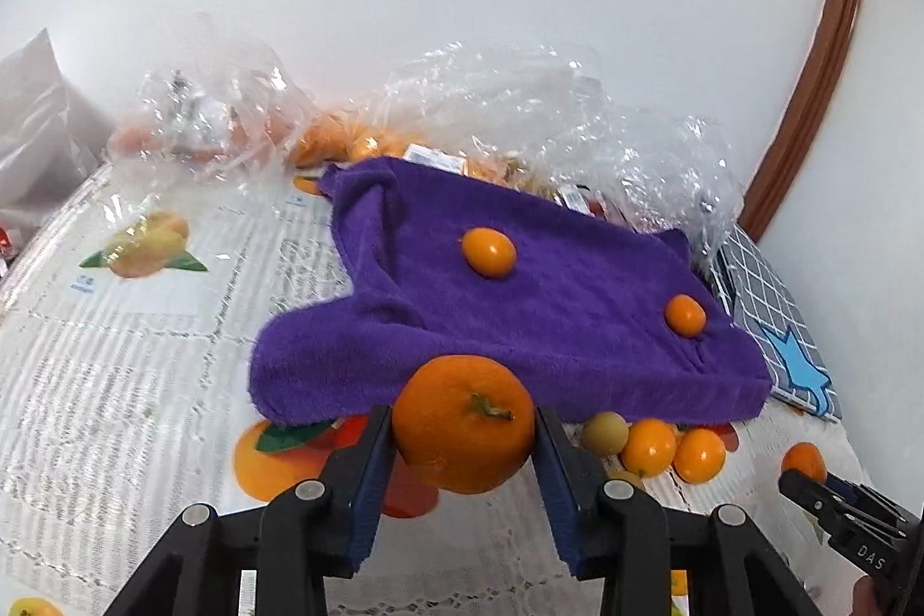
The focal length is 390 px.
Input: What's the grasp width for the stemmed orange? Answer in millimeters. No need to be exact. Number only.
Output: 40
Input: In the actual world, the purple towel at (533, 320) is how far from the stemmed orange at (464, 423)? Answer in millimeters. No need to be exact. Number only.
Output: 166
